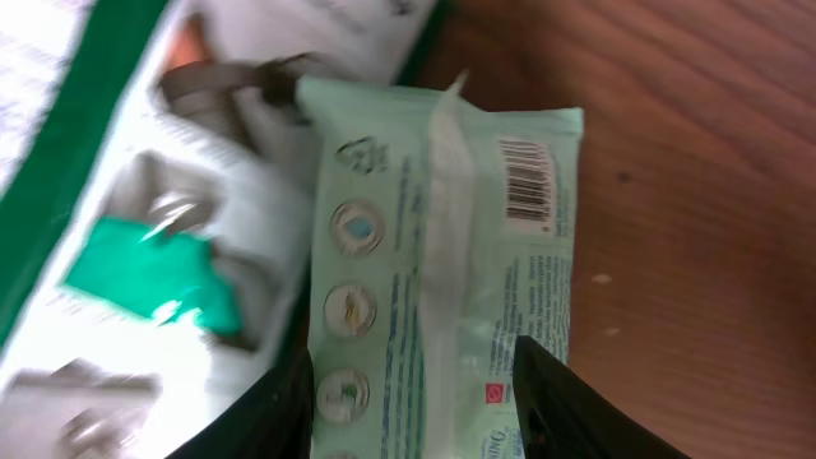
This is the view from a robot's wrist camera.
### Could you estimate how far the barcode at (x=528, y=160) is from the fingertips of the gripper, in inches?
Roughly 2.4 inches.

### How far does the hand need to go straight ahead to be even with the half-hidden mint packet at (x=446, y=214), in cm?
I'd say 1.6 centimeters.

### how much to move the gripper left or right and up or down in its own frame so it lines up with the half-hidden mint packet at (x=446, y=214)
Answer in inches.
Shift 0.4 inches right and 1.3 inches up.

